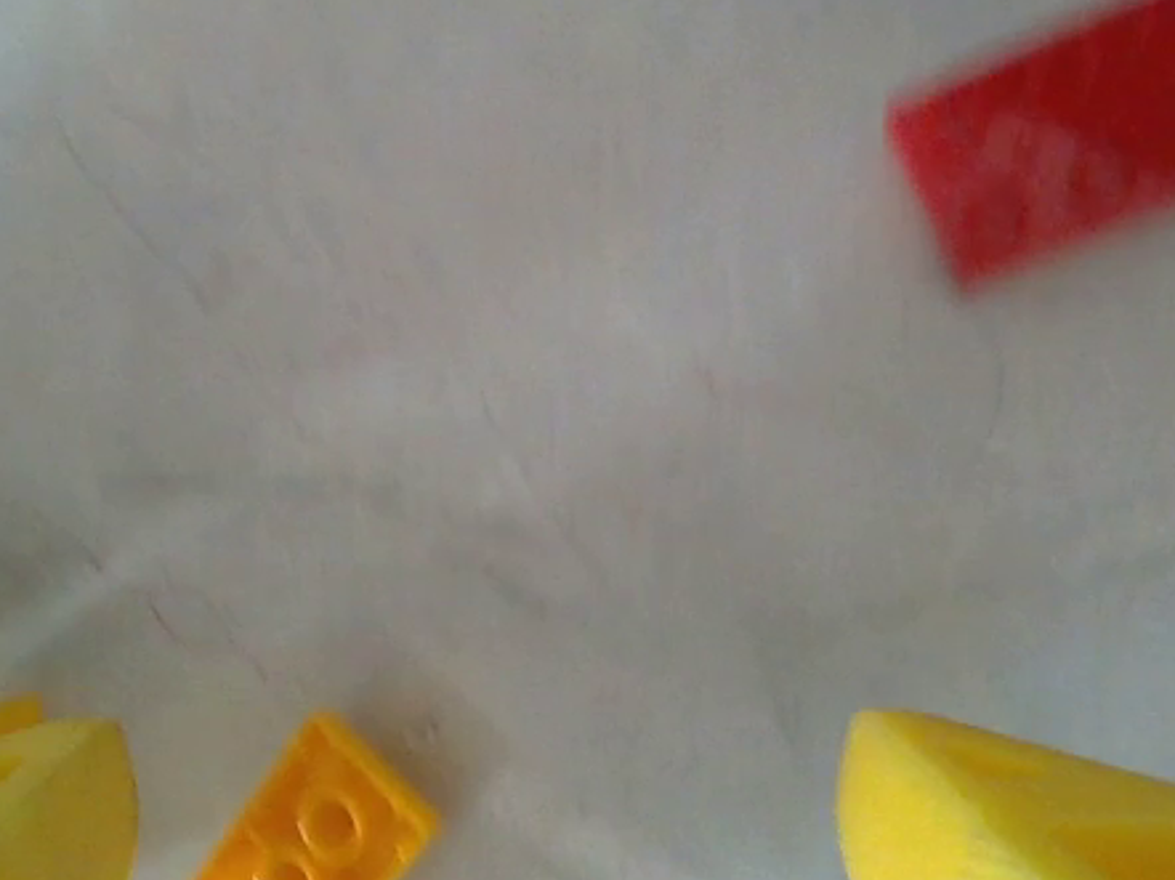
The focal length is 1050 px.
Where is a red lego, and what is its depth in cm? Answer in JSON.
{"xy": [1144, 105], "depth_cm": 15.4}
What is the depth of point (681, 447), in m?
0.197
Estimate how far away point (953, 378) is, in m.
0.180
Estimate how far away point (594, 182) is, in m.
0.205
